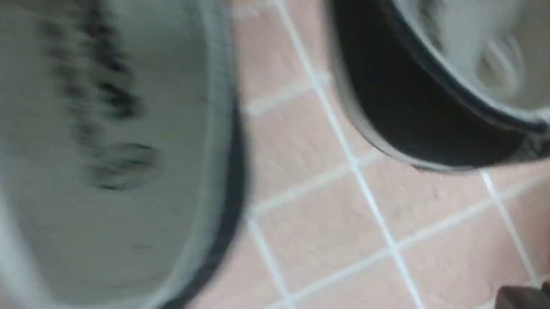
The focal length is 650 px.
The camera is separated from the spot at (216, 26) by 5 inches.
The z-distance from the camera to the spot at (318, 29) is 11 inches.
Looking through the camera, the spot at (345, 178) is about 11 inches away.
